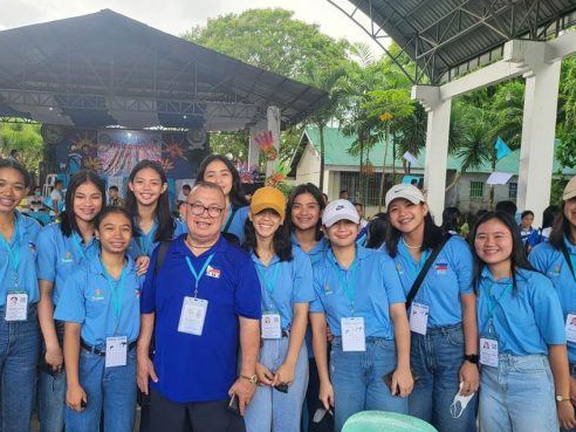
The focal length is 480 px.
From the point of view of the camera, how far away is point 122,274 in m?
2.28

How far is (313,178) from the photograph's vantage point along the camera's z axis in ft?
83.4

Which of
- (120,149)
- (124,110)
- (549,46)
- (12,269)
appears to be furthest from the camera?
(120,149)

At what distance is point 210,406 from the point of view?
2.18 metres

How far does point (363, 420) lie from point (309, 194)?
1257mm

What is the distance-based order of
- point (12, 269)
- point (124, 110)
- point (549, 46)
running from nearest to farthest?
point (12, 269), point (549, 46), point (124, 110)

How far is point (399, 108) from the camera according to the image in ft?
56.8

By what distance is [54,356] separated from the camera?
7.17 feet

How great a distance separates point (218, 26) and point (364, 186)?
40.3 ft

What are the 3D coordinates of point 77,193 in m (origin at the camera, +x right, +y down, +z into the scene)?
(-1.10, -0.12, 2.40)

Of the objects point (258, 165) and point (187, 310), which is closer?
point (187, 310)

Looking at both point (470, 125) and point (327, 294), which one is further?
point (470, 125)

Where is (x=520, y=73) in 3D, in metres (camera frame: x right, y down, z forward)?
(4.59, -2.83, 9.97)

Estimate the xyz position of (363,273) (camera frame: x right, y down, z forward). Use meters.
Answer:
(0.38, 0.30, 2.48)

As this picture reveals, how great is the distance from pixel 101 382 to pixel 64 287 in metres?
0.50

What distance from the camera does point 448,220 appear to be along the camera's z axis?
626 centimetres

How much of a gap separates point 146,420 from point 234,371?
666mm

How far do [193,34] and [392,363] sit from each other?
27.9 meters

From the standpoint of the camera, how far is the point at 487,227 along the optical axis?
2345mm

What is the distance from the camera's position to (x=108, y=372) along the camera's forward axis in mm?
2235

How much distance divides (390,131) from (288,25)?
385 inches

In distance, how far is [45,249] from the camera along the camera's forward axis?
231cm
